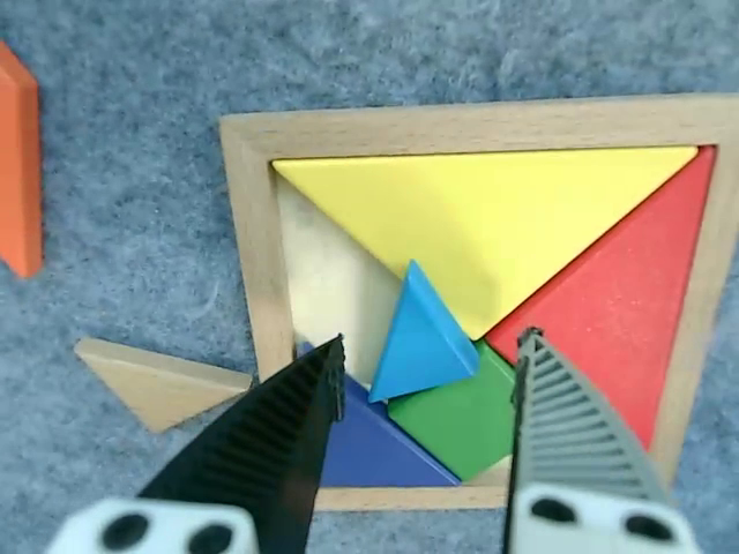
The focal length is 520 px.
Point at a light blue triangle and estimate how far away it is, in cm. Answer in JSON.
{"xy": [422, 339], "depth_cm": 13.2}
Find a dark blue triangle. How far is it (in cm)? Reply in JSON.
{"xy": [375, 451], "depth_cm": 15.3}
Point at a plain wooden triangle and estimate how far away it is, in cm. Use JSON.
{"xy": [156, 374], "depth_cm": 14.4}
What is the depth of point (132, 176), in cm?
13.0
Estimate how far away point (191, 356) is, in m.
0.152
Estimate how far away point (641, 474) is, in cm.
8.0
